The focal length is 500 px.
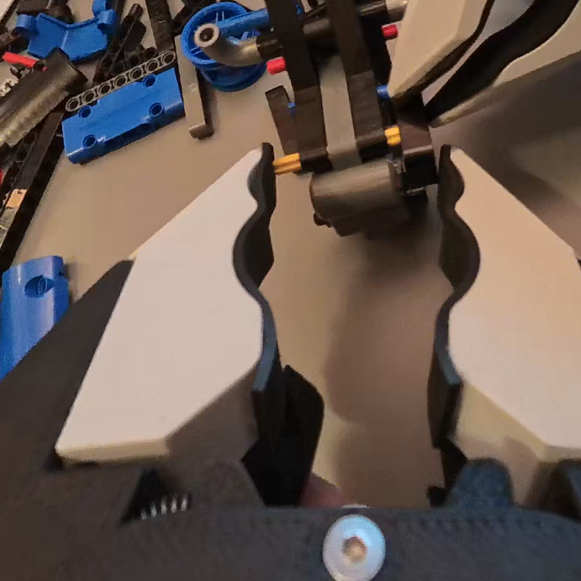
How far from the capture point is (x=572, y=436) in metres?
0.06

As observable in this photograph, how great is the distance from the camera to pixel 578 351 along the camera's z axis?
7.2 centimetres

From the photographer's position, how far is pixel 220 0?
210 mm

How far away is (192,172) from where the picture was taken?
0.20 metres

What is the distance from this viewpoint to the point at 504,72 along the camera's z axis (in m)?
0.11

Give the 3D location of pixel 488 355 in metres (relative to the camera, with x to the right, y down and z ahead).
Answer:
(0.029, 0.009, 0.073)

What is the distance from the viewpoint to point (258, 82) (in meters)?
0.20

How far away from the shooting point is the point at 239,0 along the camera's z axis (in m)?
0.22

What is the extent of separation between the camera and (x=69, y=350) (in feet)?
0.27

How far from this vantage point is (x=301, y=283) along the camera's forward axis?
0.583ft

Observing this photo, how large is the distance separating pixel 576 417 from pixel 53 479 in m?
0.07

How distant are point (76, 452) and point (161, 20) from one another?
0.693 feet

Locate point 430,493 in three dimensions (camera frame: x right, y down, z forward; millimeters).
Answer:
(41, 55, 149)

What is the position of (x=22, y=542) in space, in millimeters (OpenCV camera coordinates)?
(-28, 26, 63)
